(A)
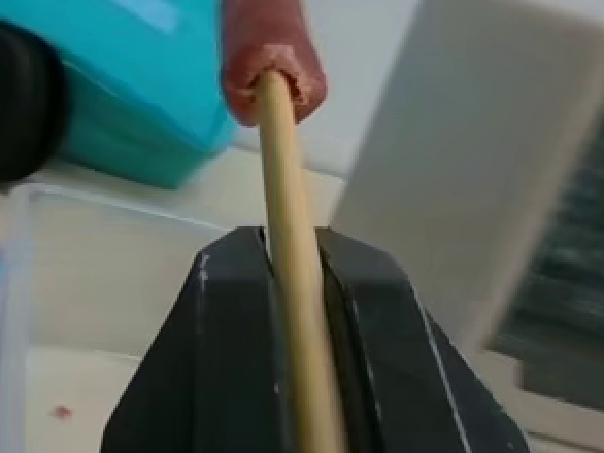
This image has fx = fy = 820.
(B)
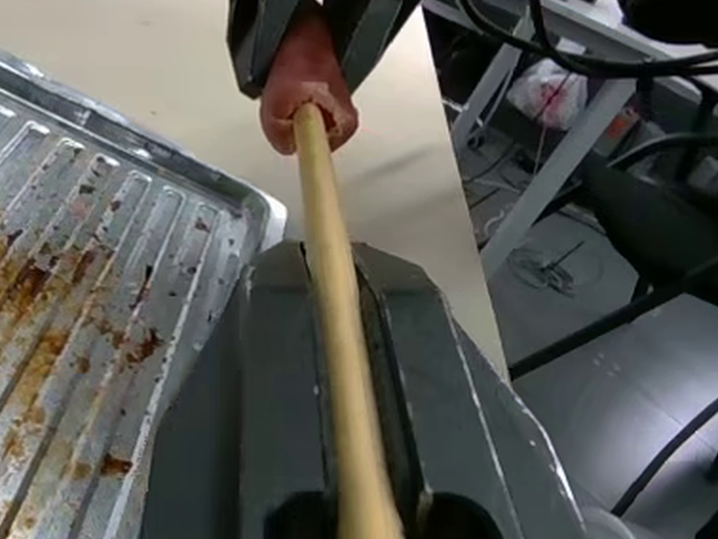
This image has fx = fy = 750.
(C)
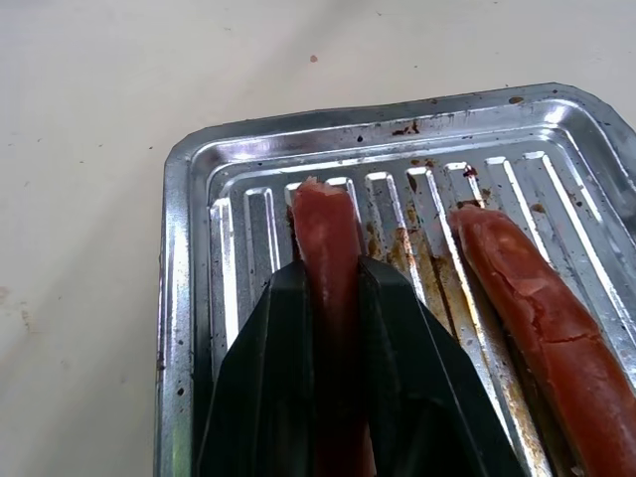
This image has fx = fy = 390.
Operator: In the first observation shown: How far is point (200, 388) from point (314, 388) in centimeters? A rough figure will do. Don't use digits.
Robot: One centimetre.
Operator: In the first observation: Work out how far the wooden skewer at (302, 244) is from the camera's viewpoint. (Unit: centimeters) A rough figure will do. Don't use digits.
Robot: Eight centimetres.
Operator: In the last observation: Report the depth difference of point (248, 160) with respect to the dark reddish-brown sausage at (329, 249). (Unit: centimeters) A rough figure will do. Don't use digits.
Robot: Three centimetres.
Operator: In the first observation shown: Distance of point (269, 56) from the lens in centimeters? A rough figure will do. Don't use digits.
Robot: Twelve centimetres.
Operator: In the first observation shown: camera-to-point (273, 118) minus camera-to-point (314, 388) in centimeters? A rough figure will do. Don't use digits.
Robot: Four centimetres.
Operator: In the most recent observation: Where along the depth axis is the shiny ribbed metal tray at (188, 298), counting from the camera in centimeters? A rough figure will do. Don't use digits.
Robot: Ten centimetres.
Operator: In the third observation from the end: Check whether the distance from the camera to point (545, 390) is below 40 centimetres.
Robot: Yes.
